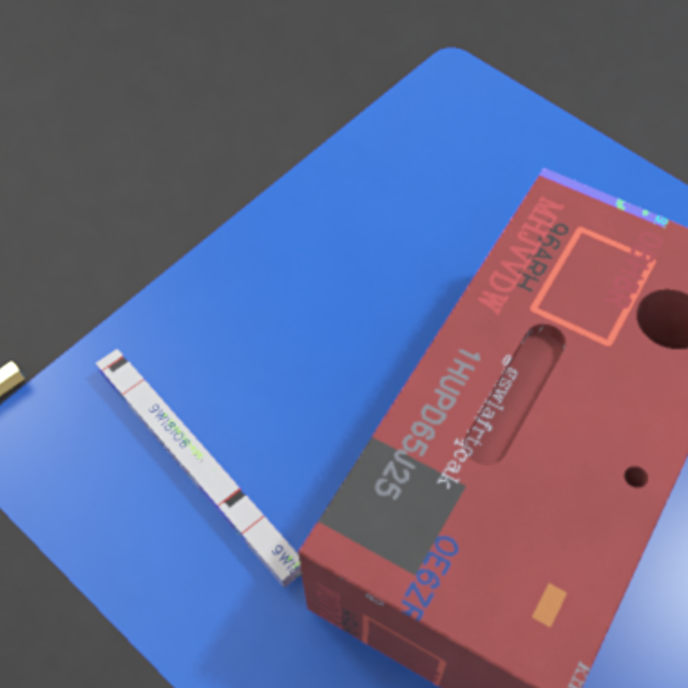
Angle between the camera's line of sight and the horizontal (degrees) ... 58
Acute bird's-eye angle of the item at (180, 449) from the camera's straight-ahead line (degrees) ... 40
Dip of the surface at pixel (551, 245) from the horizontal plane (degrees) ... 0
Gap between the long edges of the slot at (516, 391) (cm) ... 1
